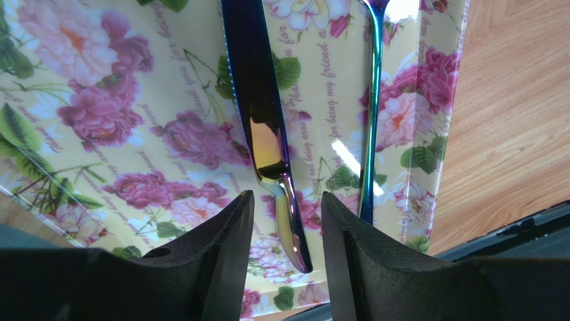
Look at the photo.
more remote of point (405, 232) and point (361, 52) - point (405, 232)
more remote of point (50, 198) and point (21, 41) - point (50, 198)
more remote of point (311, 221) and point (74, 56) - point (311, 221)
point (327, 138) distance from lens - 15.0 centimetres
